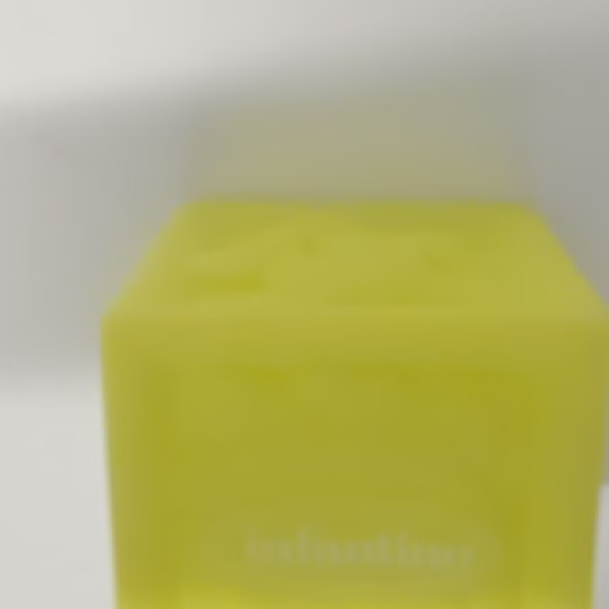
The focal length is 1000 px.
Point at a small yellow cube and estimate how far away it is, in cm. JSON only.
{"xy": [357, 389], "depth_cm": 11.4}
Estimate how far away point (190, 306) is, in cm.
11.7
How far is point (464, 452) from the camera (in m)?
0.115
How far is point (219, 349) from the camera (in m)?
0.114
